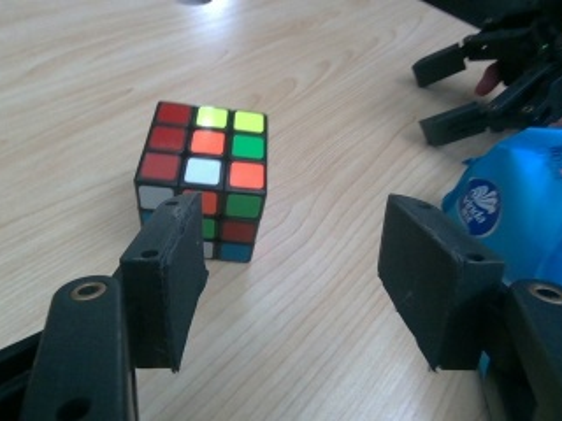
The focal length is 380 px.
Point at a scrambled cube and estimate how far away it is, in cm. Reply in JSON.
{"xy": [204, 155], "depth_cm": 17.2}
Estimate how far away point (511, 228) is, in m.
0.181
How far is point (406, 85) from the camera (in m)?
0.342
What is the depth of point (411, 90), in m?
0.338
